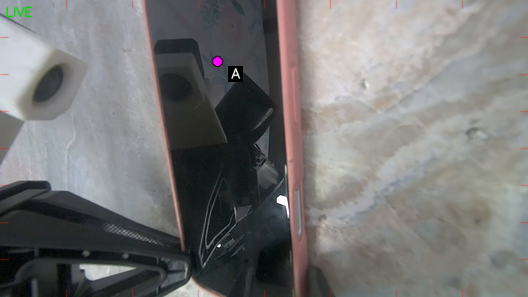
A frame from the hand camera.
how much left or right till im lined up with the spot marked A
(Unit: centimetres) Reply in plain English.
Roughly 2.3 cm to the left.

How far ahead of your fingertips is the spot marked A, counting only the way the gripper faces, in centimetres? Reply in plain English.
3.1 cm forward.

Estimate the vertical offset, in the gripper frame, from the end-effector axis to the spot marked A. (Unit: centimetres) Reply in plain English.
The spot marked A is 8.0 cm up.

